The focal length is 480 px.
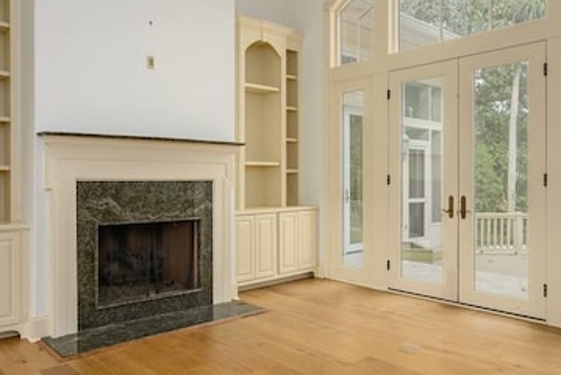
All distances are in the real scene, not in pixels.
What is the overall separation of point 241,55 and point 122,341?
3.35m

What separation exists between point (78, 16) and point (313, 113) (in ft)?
10.1

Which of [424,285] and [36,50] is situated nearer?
[36,50]

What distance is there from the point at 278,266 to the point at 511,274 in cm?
235

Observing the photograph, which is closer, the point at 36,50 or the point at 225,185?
the point at 36,50

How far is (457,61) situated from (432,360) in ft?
9.29

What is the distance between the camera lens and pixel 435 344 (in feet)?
12.2

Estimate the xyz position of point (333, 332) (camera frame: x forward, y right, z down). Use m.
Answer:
(3.96, 0.42, 1.17)

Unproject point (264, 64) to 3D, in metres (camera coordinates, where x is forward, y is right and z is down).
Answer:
(6.15, -0.22, -1.56)

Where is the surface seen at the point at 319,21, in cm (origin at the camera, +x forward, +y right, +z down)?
(599, 46, -204)

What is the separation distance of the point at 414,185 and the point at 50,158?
11.6 ft

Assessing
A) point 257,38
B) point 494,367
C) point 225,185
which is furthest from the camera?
point 257,38

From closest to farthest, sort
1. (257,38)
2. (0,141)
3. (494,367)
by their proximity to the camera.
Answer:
(494,367) < (0,141) < (257,38)

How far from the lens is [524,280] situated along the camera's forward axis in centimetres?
444

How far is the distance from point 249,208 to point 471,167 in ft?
7.82

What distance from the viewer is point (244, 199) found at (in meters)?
5.87

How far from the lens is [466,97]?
4.75m

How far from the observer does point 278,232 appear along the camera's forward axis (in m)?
5.61

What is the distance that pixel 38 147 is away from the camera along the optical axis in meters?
3.57

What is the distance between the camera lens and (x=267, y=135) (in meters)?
6.09

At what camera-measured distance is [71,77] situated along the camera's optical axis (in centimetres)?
375

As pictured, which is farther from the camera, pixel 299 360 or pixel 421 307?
pixel 421 307

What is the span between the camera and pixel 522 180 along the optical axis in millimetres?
4431
